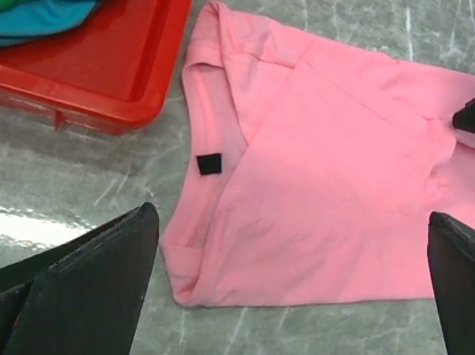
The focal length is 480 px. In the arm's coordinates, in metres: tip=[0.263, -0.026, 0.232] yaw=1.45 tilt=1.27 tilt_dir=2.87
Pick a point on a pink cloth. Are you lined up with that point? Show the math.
Pink cloth: pixel (338, 142)
Spot straight below the gripper: (163, 287)
Gap right in the picture ≈ 0.137 m
Gap up in the picture ≈ 0.134 m
Picture right, in the arm's axes = (cos(yaw), sin(yaw)) = (cos(1.45), sin(1.45)) = (0.121, 0.993)
Picture up, in the arm's axes = (-sin(yaw), cos(yaw)) = (-0.993, 0.121)
Move = gap right × picture right + gap up × picture up = 0.137 × (0.121, 0.993) + 0.134 × (-0.993, 0.121) = (-0.116, 0.152) m
Target = tip + move = (0.263, -0.026) + (-0.116, 0.152) = (0.147, 0.126) m
Length of the move = √((-0.116)² + 0.152²) = 0.191 m
Lined up (within 0.02 m)? 0.191 ≥ 0.02, so no
